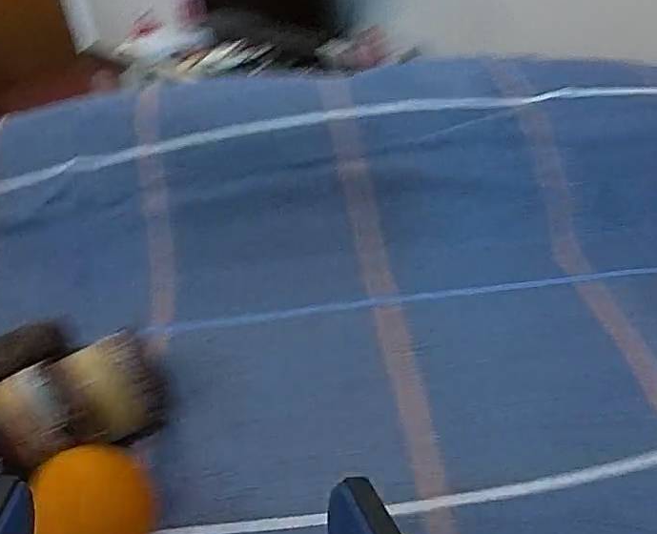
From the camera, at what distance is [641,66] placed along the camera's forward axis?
0.280 meters

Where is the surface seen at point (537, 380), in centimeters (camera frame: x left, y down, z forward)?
(-7.4, 3.6, 19.2)

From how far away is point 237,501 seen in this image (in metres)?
0.161

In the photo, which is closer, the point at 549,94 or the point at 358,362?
the point at 358,362

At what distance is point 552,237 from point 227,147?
0.152m

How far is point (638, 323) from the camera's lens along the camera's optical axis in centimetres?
21.1

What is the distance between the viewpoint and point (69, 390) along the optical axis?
16.5cm

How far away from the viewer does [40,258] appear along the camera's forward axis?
9.76 inches

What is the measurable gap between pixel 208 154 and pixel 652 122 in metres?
0.221

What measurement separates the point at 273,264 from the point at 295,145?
0.055 metres

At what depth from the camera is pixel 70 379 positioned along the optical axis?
0.167m

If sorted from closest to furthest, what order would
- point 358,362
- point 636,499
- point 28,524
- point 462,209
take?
1. point 28,524
2. point 636,499
3. point 358,362
4. point 462,209

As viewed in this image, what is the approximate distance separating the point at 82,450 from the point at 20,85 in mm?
4288

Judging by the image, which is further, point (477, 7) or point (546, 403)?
point (477, 7)

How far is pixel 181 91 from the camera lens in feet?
0.912

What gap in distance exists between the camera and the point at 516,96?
265 millimetres

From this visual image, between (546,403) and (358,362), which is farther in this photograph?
(358,362)

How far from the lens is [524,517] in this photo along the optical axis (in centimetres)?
15.0

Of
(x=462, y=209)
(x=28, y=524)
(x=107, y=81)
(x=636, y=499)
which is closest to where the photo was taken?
(x=28, y=524)

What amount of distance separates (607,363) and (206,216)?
0.578 ft

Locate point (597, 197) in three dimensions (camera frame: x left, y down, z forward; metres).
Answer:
(-0.128, -0.034, 0.254)

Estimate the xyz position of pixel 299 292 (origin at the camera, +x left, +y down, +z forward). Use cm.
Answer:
(1.2, 1.0, 23.7)

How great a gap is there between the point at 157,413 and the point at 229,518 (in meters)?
0.047
